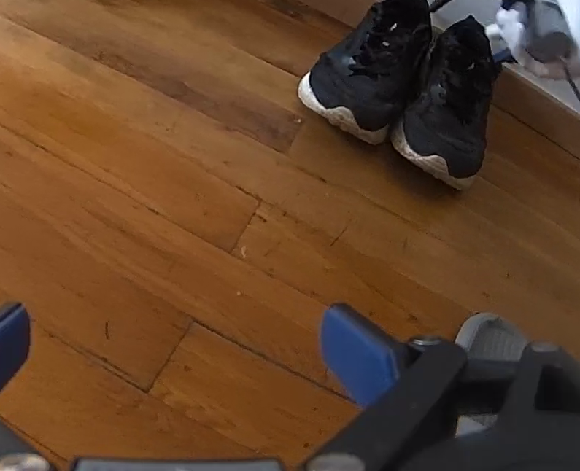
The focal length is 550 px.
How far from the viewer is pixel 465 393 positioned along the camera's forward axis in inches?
3.68

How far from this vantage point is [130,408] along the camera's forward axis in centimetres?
30.0

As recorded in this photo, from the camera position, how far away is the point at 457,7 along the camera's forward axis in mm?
637

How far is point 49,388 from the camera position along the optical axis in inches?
11.31

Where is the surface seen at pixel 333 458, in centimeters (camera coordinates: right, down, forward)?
(0.7, 3.0, 6.9)

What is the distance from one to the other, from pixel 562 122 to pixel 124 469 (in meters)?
0.759

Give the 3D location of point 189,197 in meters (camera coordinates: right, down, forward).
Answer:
(-0.078, -0.029, 0.413)

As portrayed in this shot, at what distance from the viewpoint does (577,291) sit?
0.522 metres

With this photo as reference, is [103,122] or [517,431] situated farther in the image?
[103,122]

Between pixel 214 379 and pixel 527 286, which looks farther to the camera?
pixel 527 286

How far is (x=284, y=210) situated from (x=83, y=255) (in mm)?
166

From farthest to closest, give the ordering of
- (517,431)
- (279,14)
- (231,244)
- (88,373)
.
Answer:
(279,14) > (231,244) > (88,373) > (517,431)

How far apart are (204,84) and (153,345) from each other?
0.909 ft

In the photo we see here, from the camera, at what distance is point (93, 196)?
15.01 inches

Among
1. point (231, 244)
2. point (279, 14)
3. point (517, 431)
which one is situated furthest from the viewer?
point (279, 14)

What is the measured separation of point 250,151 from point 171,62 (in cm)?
13.4

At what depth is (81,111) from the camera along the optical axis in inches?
16.88

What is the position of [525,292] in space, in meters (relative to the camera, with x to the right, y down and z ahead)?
(0.230, 0.058, 0.486)

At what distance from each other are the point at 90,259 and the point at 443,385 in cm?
30.8

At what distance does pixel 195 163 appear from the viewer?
17.18 inches

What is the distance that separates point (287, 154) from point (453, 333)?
214 millimetres

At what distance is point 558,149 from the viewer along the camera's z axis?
699 millimetres
